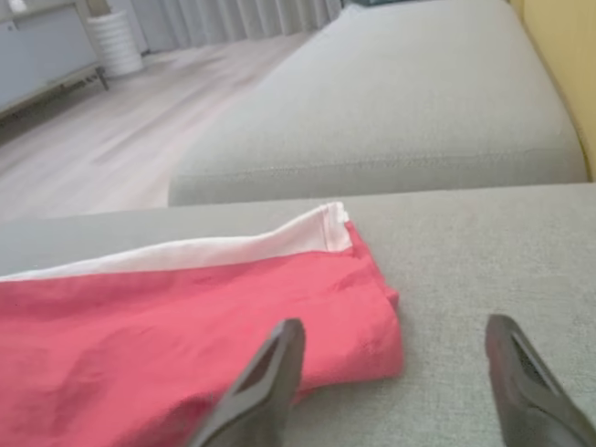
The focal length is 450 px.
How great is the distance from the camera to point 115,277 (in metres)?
0.271

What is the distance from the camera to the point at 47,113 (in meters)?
2.927

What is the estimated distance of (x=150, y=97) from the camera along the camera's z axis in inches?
109.28

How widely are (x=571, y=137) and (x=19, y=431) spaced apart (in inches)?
22.88

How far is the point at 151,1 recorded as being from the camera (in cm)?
397.8

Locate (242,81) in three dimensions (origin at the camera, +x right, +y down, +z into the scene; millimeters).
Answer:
(-278, -746, 2646)

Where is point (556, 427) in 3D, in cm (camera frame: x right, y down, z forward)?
(4.2, 3.3, 6.4)

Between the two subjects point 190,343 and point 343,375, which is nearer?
point 343,375

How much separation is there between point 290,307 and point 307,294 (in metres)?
0.015

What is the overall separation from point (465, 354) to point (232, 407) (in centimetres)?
15.1

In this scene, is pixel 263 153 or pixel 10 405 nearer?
pixel 10 405

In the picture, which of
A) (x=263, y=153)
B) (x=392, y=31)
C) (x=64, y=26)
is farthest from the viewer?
(x=64, y=26)

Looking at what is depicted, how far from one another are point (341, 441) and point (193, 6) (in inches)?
164.37

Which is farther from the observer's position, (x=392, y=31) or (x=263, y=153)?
(x=392, y=31)

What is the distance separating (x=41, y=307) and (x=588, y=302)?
288 mm

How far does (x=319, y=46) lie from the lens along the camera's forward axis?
1.055 metres

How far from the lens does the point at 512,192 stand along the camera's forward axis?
0.343 meters

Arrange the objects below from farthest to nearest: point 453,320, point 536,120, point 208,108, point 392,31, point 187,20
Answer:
point 187,20
point 208,108
point 392,31
point 536,120
point 453,320

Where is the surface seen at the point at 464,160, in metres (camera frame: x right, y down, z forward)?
(0.192, -0.076, 0.514)

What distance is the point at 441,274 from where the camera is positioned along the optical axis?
10.13 inches

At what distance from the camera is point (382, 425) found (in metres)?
0.179

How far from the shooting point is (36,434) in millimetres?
180

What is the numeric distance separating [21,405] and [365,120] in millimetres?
499
